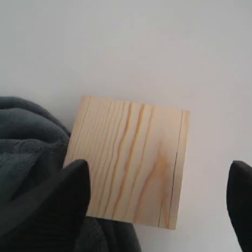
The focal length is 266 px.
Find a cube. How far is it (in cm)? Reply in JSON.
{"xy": [129, 161], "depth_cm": 16.5}
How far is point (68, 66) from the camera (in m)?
0.29
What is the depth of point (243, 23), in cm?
28.6
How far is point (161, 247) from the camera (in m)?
0.23
